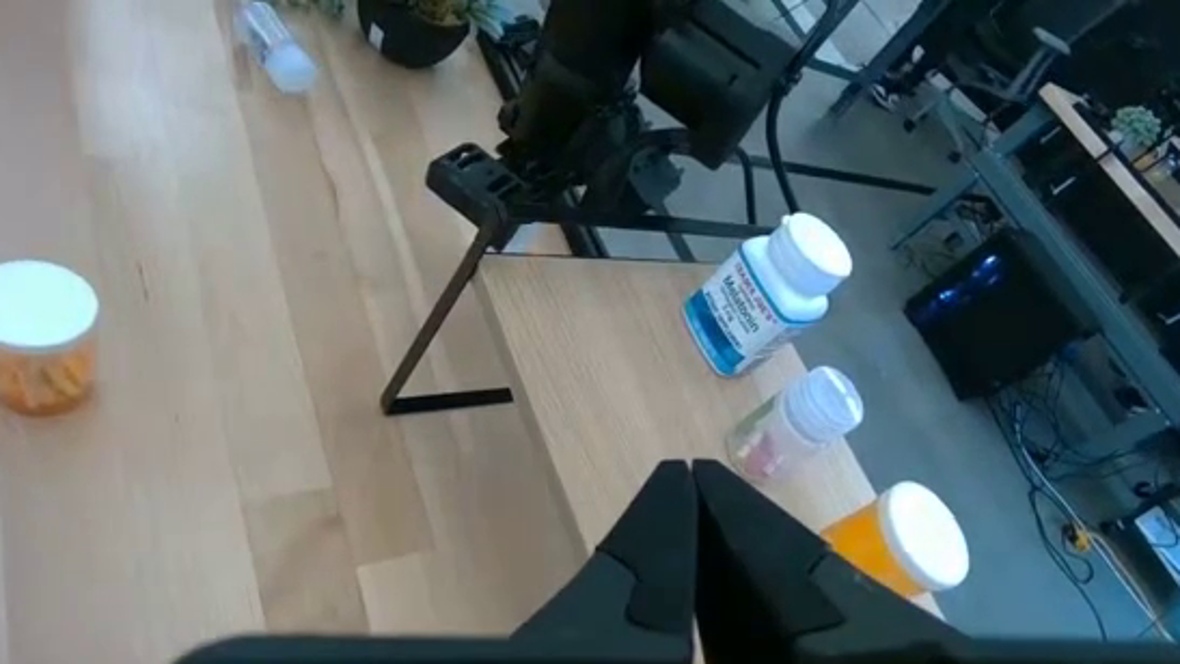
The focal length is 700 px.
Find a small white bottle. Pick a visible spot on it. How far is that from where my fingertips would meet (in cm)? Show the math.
Where the fingertips would meet: pixel (680, 502), depth ~ 10.9 cm
Small white bottle: pixel (764, 298), depth ~ 34.4 cm
Forward = object depth - fingertip depth = 34.4 - 10.9 = 23.5 cm
Right of the fingertips ~ 6.4 cm
Down from the fingertips ~ -6.0 cm
Distance = sqrt(forward**2 + right**2 + down**2) = sqrt(23.5**2 + 6.4**2 + (-6.0)**2) = 25.1 cm
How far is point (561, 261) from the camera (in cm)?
36.3
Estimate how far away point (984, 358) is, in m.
2.706
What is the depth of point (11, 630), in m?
0.288
